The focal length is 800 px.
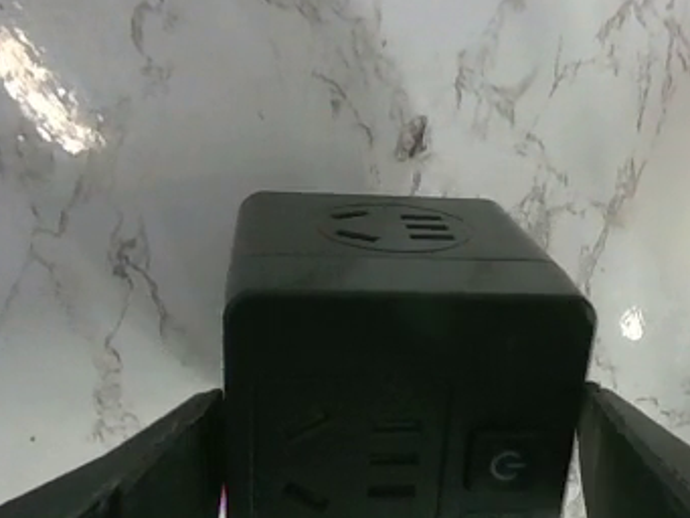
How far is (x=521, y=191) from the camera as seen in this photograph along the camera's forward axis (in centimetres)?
23.9

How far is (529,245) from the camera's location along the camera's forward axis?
148 mm

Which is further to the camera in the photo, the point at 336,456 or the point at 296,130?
the point at 296,130

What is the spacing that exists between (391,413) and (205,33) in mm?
93

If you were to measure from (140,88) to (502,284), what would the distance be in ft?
0.286

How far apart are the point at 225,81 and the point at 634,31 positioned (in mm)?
143

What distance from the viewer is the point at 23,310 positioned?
16.4cm

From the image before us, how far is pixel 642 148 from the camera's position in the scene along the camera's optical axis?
26.8 centimetres

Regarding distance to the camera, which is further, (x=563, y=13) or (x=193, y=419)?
(x=563, y=13)

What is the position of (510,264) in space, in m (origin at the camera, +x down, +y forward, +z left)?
(0.001, 0.136, -0.029)

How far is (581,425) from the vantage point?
0.133 meters

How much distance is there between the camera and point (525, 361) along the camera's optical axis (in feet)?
0.414

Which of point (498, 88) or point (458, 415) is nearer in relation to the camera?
point (458, 415)

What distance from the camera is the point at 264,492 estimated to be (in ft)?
0.423

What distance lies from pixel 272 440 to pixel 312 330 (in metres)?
0.020

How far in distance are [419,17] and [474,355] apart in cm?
10.8

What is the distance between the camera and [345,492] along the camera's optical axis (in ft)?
0.427

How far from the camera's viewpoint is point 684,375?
324 mm

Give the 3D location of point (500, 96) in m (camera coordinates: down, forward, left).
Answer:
(-0.046, 0.225, -0.044)

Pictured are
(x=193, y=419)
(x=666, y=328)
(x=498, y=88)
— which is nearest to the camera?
(x=193, y=419)

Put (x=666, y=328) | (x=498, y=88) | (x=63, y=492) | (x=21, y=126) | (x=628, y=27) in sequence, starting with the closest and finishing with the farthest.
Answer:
1. (x=63, y=492)
2. (x=21, y=126)
3. (x=498, y=88)
4. (x=628, y=27)
5. (x=666, y=328)

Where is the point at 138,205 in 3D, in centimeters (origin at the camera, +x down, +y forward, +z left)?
(-1.1, 17.3, 4.3)

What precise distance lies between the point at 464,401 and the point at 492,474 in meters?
0.016
